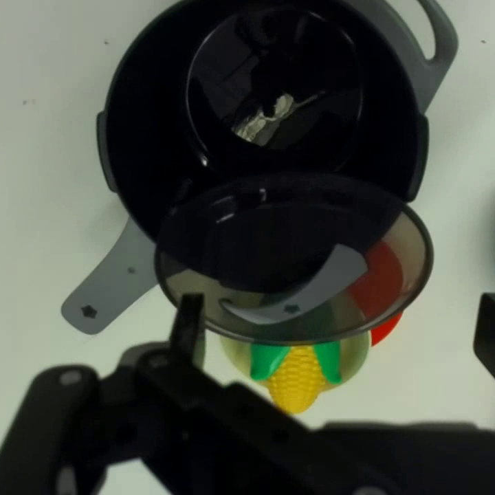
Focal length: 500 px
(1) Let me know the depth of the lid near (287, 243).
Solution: 186 millimeters
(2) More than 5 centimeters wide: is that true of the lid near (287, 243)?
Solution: yes
